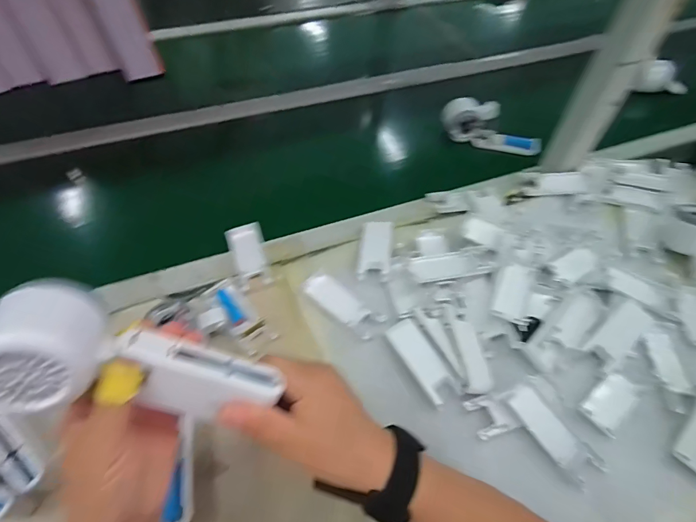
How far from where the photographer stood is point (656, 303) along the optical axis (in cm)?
46.5

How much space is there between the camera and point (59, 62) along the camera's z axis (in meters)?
0.735

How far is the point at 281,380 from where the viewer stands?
27.3 cm

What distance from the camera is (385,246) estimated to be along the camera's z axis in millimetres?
516

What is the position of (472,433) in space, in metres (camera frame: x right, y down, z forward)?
(0.126, 0.175, 0.394)

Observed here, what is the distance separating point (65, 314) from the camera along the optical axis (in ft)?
0.746

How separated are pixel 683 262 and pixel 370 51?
803 millimetres

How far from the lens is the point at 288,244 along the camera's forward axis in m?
0.536

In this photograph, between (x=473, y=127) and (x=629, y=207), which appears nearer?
(x=629, y=207)

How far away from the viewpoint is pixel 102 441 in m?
0.226

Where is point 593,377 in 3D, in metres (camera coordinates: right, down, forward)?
(0.263, 0.124, 0.418)

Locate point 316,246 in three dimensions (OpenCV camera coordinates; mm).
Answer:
(-44, -19, 536)

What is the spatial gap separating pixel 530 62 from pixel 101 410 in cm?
87.4

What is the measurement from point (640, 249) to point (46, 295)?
0.640 metres

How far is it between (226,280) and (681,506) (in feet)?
1.728

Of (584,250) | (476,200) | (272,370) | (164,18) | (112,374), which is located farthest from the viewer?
(164,18)

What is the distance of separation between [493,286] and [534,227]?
0.119m

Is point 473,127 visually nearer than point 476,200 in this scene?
No

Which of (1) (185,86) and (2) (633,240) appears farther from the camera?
(1) (185,86)

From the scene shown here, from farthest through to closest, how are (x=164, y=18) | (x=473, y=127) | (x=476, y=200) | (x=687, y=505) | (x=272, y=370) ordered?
(x=164, y=18)
(x=473, y=127)
(x=476, y=200)
(x=687, y=505)
(x=272, y=370)

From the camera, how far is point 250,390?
0.857 ft

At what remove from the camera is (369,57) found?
3.222ft

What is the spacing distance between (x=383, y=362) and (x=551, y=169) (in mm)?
406
